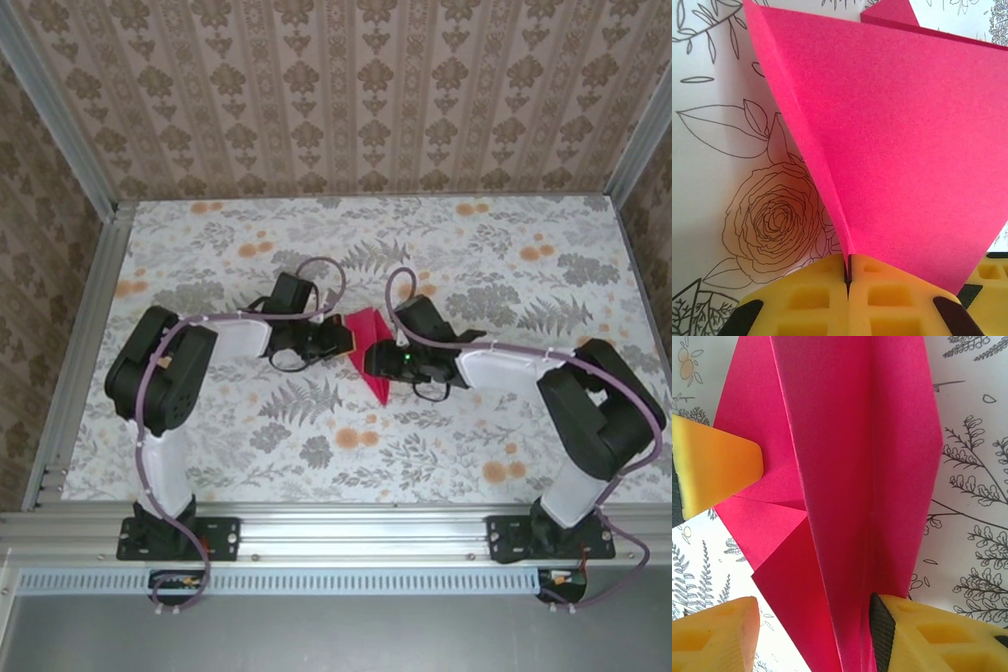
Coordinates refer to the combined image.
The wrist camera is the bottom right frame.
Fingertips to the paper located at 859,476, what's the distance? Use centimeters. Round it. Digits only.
5
